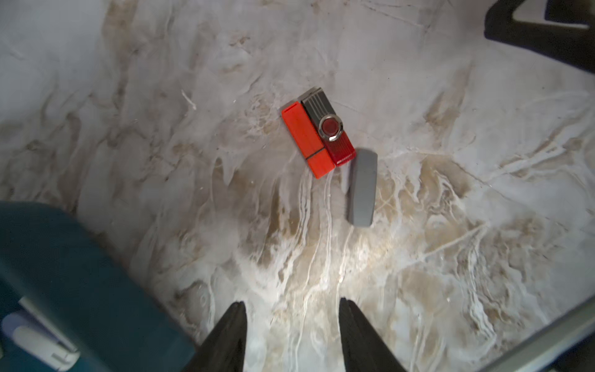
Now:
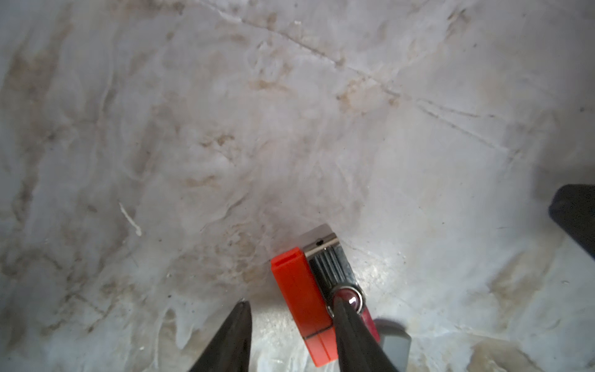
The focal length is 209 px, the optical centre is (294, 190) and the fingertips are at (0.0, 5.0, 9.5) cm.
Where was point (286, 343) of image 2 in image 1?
[297, 172]
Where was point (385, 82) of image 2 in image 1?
out of view
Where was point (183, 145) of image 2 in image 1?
[219, 47]
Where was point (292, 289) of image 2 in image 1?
[295, 126]
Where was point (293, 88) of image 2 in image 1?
[284, 2]
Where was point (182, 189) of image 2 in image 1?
[220, 76]
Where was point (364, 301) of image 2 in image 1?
[343, 127]
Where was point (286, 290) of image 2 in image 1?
[291, 128]
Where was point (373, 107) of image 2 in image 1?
[334, 8]
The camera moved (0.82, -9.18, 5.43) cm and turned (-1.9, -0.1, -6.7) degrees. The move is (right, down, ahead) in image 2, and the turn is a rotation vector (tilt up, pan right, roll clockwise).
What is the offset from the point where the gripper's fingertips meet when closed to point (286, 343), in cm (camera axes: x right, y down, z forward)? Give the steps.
Same point in image 1: (297, 172)
Lens distortion: small
Without the rotation = (297, 172) rotated by (1.9, 0.1, 6.7) degrees = (300, 166)
Shift in y = 166 − 343 = -177 px
Pixels from centre = 166 − 190 = -24 px
Depth = (focal length × move down − pixels from centre × move ahead) ÷ shift = (209 × (-9.18) − (-24) × 5.43) ÷ (-177) = (-1918.62 − (-130.32)) ÷ (-177) = -1788.3 ÷ (-177) = 10.1 cm
Right of the camera ≈ -0.4 cm
Down from the camera ≈ 6.9 cm
From the fingertips = (right, down, depth) − fingertips = (-0.4, 6.9, 10.1) − (0.0, 5.0, 9.5) = (-0.4, 1.9, 0.6) cm
Between the fingers? no
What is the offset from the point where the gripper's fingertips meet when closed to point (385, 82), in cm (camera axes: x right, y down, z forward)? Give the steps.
Same point in image 1: out of view, so can't triangulate
Estimated depth ≈ 9.7 cm
Right of the camera ≈ 4.2 cm
Down from the camera ≈ -4.7 cm
From the fingertips = (right, down, depth) − fingertips = (4.2, -4.7, 9.7) − (0.0, 5.0, 9.5) = (4.2, -9.7, 0.2) cm
Between the fingers? no
